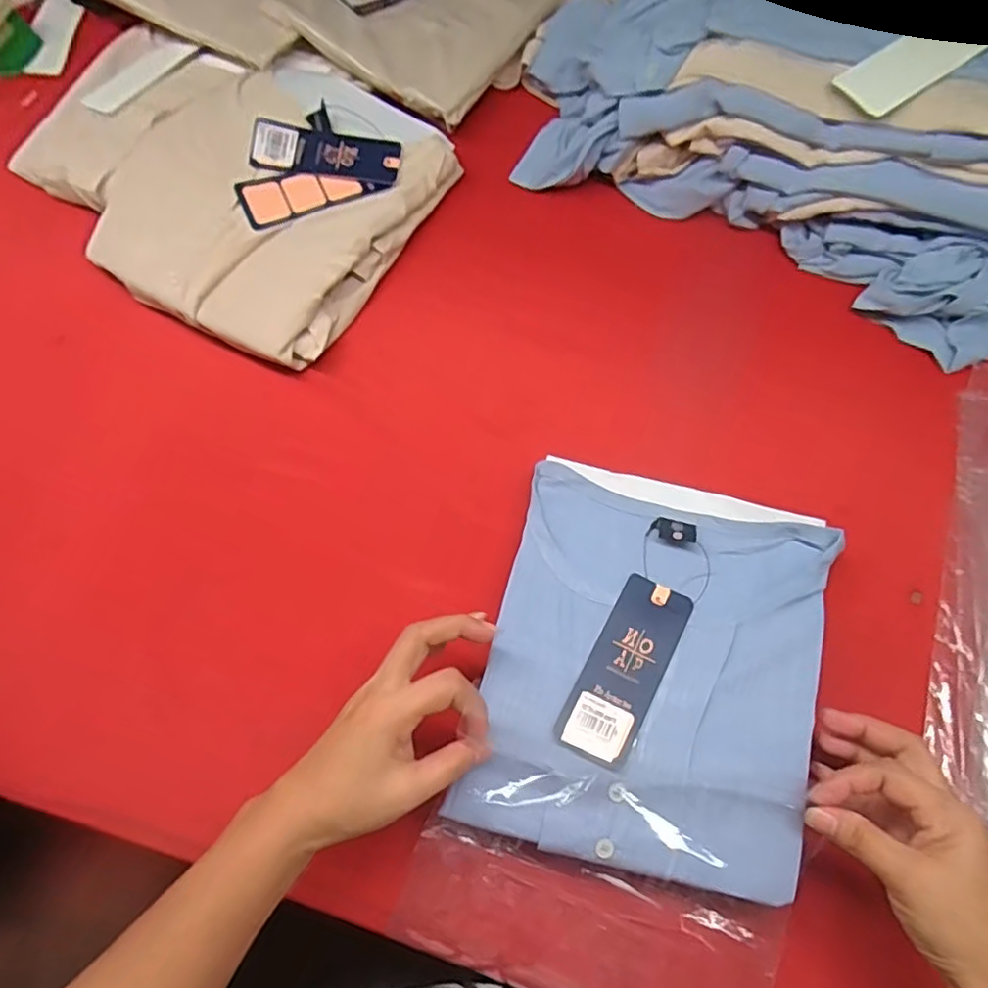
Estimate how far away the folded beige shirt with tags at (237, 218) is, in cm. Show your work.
Edges: (428, 132), (255, 357)
Real size ≈ 24.3 cm
Apparent size = sqrt((428 - 255)^2 + (357 - 132)^2) = 284 px
Focal length ≈ 620 px
Distance from the camera = focal length * real size / apparent size = 620 * 24.3 / 284 = 53.0 cm
